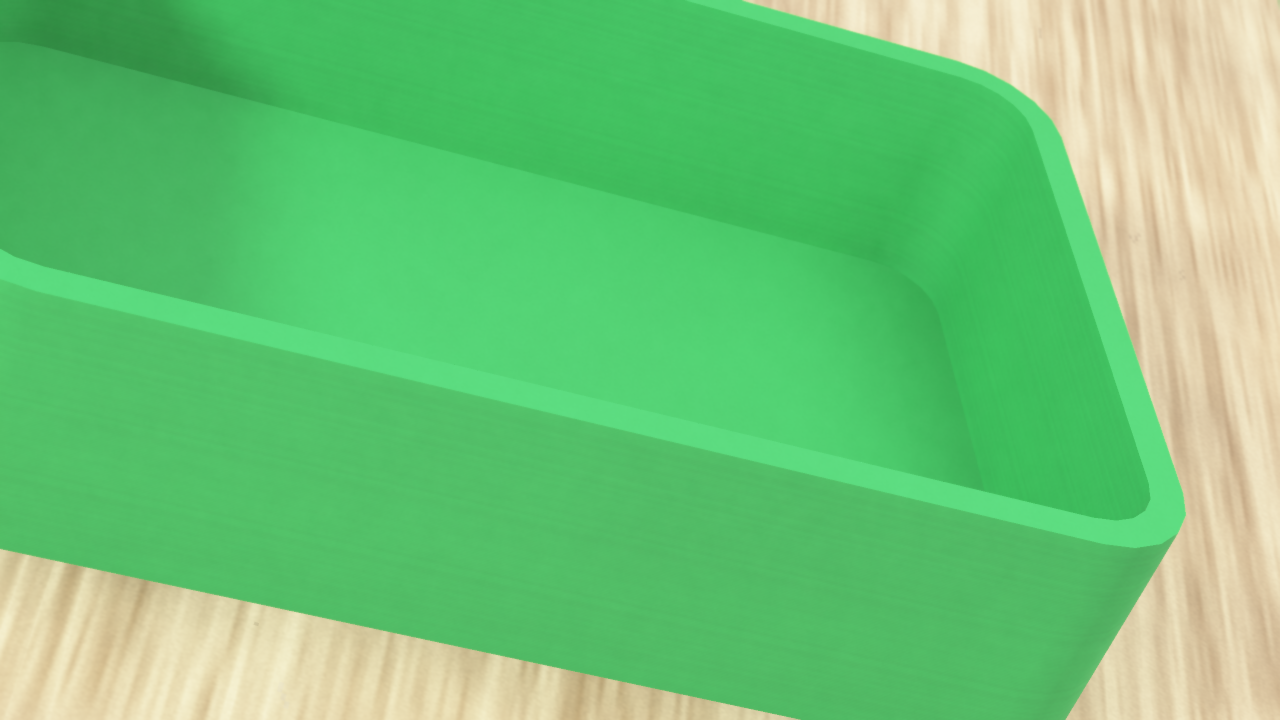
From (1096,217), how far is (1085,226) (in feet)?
0.331

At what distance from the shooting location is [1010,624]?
0.440 m

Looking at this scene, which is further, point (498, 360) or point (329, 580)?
point (498, 360)

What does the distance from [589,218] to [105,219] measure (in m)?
0.091

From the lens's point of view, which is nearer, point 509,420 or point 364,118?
point 509,420

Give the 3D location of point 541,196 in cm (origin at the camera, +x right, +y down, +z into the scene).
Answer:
(-1.7, -2.9, 53.0)

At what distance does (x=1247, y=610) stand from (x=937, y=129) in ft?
0.328

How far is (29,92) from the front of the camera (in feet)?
1.639

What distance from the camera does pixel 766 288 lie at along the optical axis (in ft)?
1.747

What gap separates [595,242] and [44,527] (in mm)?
139

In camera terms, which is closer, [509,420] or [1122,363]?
[509,420]

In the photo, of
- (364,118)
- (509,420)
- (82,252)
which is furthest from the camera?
(364,118)

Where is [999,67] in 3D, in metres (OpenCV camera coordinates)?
(0.076, -0.062, 0.639)

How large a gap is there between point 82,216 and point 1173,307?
21.9cm

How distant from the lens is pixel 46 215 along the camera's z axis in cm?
47.5

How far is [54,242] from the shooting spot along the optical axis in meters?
0.470

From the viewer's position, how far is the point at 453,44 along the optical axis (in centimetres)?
51.8

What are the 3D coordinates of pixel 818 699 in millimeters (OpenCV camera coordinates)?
(26, 50, 446)

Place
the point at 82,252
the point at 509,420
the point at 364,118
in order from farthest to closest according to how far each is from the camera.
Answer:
1. the point at 364,118
2. the point at 82,252
3. the point at 509,420

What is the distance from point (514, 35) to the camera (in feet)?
1.698

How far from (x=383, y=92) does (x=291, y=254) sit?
45 mm

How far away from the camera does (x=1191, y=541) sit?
523 millimetres

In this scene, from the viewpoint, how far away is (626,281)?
20.41 inches
